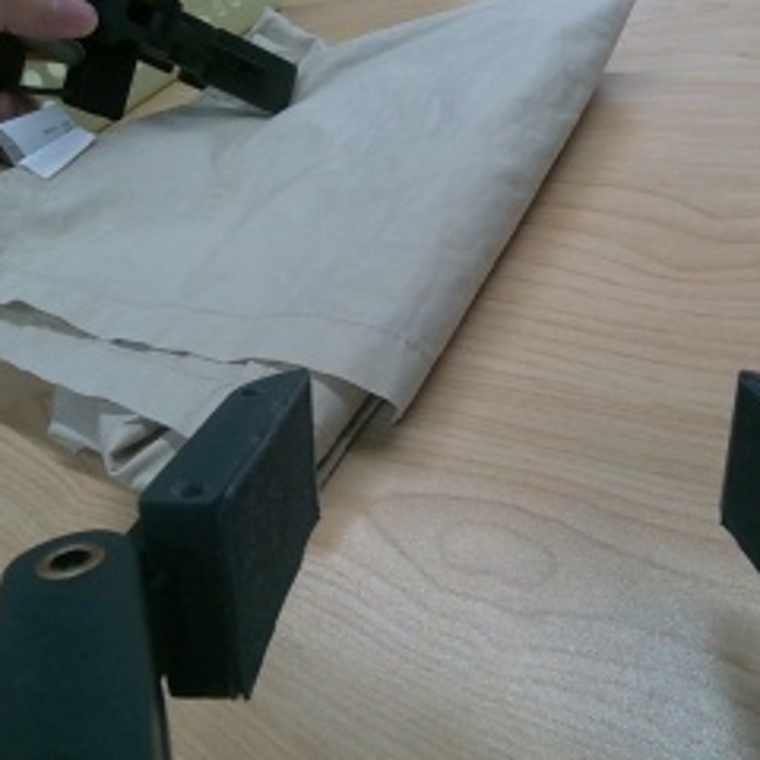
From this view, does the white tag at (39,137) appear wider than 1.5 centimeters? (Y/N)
Y.
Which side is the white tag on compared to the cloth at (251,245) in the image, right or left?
left
